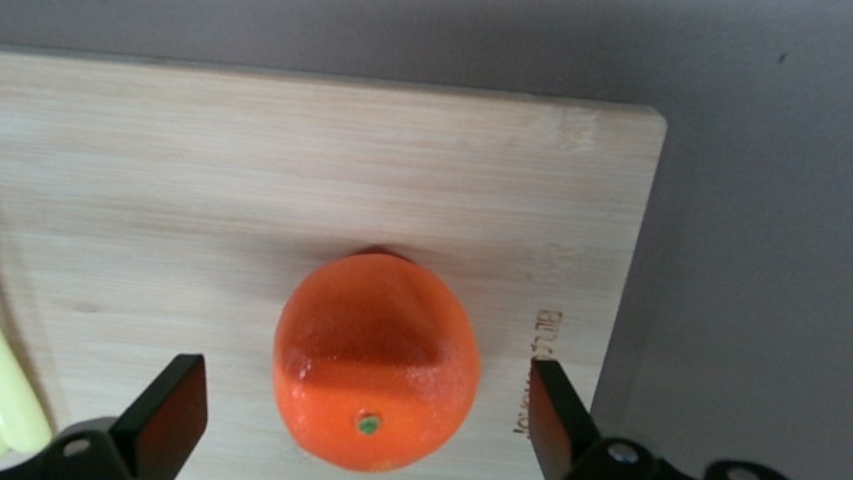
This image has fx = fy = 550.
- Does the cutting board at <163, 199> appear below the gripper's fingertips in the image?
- No
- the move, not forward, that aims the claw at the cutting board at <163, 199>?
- Left: 84 mm / up: 50 mm
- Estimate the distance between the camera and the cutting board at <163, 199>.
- Around 215 mm
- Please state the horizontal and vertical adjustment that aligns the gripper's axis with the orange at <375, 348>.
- Right: 1 mm / up: 8 mm
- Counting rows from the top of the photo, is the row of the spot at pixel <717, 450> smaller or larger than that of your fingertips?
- Larger
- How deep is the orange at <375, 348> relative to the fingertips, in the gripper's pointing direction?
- Around 10 mm
